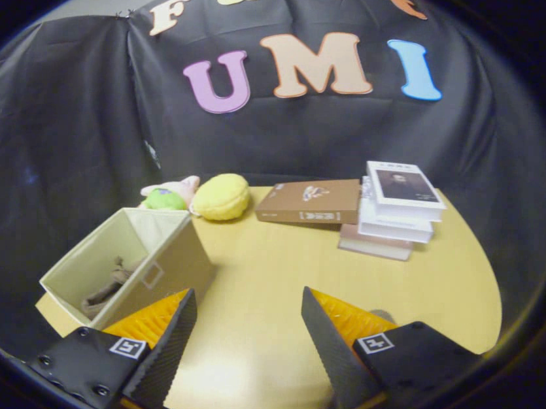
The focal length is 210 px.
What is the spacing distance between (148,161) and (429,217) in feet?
3.828

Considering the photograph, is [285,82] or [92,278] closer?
[92,278]

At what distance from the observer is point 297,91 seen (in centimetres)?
70.6

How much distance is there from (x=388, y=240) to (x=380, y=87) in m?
0.625

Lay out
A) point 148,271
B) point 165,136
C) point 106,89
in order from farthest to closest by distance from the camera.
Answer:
point 165,136
point 106,89
point 148,271

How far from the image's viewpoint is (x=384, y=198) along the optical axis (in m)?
0.434

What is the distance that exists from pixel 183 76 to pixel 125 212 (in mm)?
771

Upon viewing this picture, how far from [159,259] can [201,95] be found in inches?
33.17

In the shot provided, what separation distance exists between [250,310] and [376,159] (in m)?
0.755

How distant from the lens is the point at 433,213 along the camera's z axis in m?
0.378

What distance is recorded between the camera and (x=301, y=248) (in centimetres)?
47.9

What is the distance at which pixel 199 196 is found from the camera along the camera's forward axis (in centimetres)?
59.4

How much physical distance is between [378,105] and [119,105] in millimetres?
1104

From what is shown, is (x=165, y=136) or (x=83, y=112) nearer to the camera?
(x=83, y=112)

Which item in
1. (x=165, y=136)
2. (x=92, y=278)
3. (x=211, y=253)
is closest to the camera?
(x=92, y=278)

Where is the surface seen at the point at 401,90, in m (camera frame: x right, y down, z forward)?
(0.489, -0.480, 0.572)

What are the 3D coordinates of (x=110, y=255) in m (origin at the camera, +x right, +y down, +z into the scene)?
(-0.361, 0.129, 0.366)

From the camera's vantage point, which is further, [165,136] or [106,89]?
[165,136]

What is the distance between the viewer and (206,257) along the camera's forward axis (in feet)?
1.362

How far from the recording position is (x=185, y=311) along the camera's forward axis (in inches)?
4.33

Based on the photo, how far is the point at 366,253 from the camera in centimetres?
43.3

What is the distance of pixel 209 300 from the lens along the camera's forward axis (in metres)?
0.372

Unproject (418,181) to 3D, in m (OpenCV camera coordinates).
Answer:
(0.400, -0.075, 0.485)
